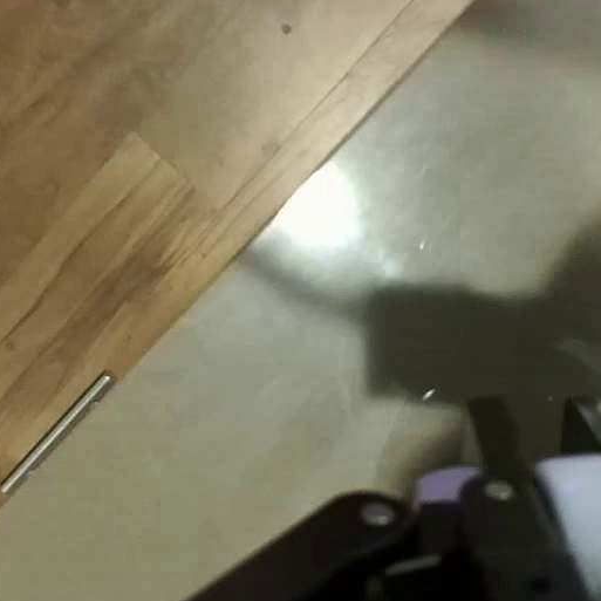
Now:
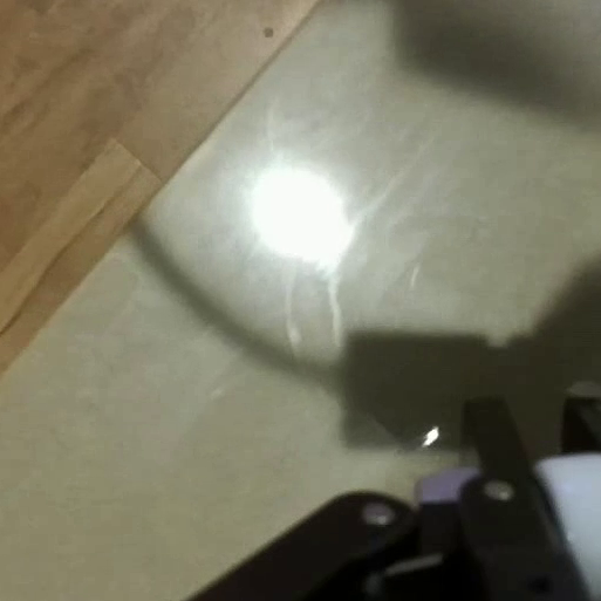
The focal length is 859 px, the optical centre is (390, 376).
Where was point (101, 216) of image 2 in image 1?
[120, 208]
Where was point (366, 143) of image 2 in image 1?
[408, 227]
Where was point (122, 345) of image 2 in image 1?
[185, 399]
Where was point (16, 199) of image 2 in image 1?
[37, 191]
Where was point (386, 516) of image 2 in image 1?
on the gripper
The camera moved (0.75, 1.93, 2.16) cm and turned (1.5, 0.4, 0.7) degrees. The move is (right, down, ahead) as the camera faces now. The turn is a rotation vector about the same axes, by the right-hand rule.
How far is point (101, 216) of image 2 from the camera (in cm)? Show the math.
In image 1: (120, 208)
Lens distortion: small
Corrected for the turn = (120, 208) rotated by (-1.5, -0.4, -0.7) degrees = (113, 234)
Parallax in y = 234 − 216 = 18 px
Pixels from centre = 234 − 376 = -142 px
Depth = (focal length × move down − pixels from centre × move ahead) / parallax = (859 × 1.93 − (-142) × 2.16) / 18 = (1657.87 − (-306.72)) / 18 = 1964.59 / 18 = 109.1 cm
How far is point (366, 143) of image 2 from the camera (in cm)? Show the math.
In image 1: (408, 227)
Lens distortion: small
Corrected for the turn = (408, 227) rotated by (-1.5, -0.4, -0.7) degrees = (400, 250)
Parallax in y = 250 − 143 = 107 px
Pixels from centre = 250 − 376 = -126 px
Depth = (focal length × move down − pixels from centre × move ahead) / parallax = (859 × 1.93 − (-126) × 2.16) / 107 = (1657.87 − (-272.16)) / 107 = 1930.03 / 107 = 18.0 cm
